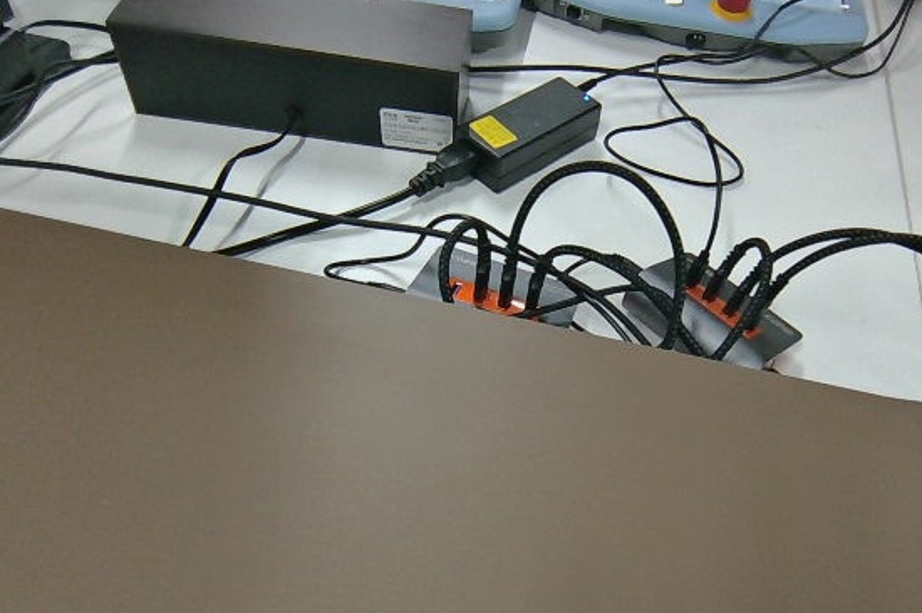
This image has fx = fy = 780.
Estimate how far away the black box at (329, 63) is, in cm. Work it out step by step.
Physical span ≈ 21.8 cm
Edge pixels: (112, 35), (466, 81)
Span in pixels = √((466 - 112)² + (81 - 35)²) = 357 px
Distance = focal length · physical span / span in pixels = 780 · 21.8 / 357 = 47.6 cm
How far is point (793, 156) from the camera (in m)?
0.600
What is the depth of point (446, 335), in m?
0.367
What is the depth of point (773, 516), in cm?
33.3
